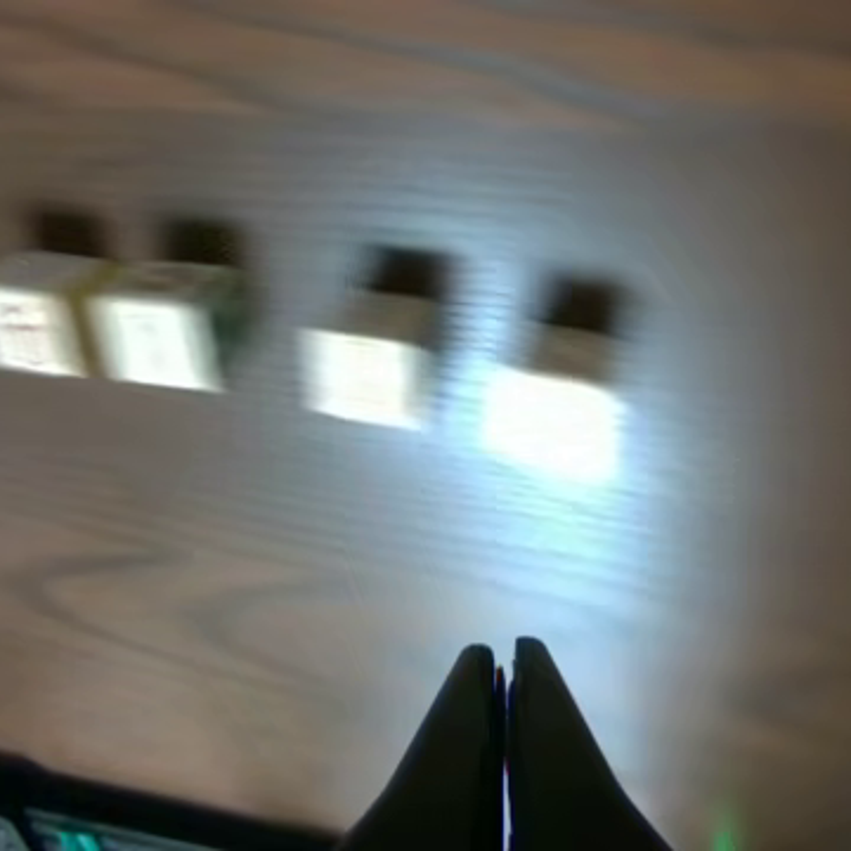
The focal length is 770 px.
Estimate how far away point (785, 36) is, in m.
0.180
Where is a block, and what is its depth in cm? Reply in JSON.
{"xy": [20, 299], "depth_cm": 23.0}
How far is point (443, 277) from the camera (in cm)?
23.1
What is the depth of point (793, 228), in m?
0.203
